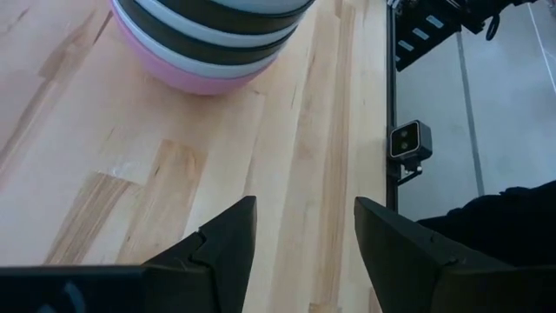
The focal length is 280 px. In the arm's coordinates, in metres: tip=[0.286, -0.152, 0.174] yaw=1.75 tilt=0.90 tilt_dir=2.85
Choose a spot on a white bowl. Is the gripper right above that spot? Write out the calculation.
White bowl: pixel (227, 39)
Going straight down, the gripper lands at: (195, 251)
Gap right in the picture ≈ -0.025 m (as if seen from straight overhead; perspective puts the point's pixel right of the landing spot)
Gap up in the picture ≈ 0.121 m
Picture right, in the arm's axes = (cos(yaw), sin(yaw)) = (cos(1.75), sin(1.75)) = (-0.178, 0.984)
Picture up, in the arm's axes = (-sin(yaw), cos(yaw)) = (-0.984, -0.178)
Move = gap right × picture right + gap up × picture up = -0.025 × (-0.178, 0.984) + 0.121 × (-0.984, -0.178) = (-0.115, -0.046) m
New position = tip + move = (0.286, -0.152) + (-0.115, -0.046) = (0.171, -0.198) m
Distance to move = √((-0.115)² + (-0.046)²) = 0.124 m
Lined up (within 0.02 m)? 0.124 ≥ 0.02, so no
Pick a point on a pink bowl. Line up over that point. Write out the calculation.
Pink bowl: pixel (197, 85)
Going straight down, the gripper lands at: (195, 251)
Gap right in the picture ≈ -0.028 m
Gap up in the picture ≈ 0.124 m
Picture right, in the arm's axes = (cos(yaw), sin(yaw)) = (cos(1.75), sin(1.75)) = (-0.178, 0.984)
Picture up, in the arm's axes = (-sin(yaw), cos(yaw)) = (-0.984, -0.178)
Move = gap right × picture right + gap up × picture up = -0.028 × (-0.178, 0.984) + 0.124 × (-0.984, -0.178) = (-0.117, -0.050) m
New position = tip + move = (0.286, -0.152) + (-0.117, -0.050) = (0.169, -0.202) m
Distance to move = √((-0.117)² + (-0.050)²) = 0.127 m
Lined up to begin with (within 0.02 m)? 0.127 ≥ 0.02, so no
